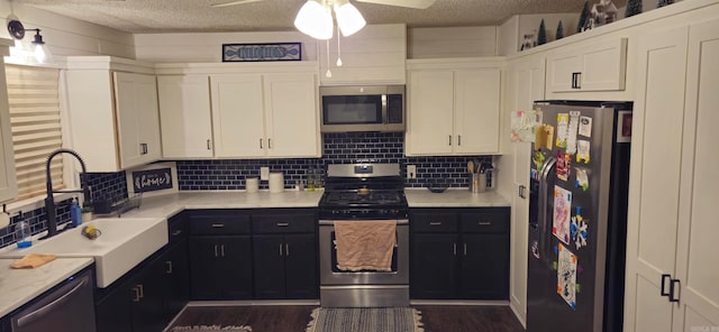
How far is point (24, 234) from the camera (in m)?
2.992
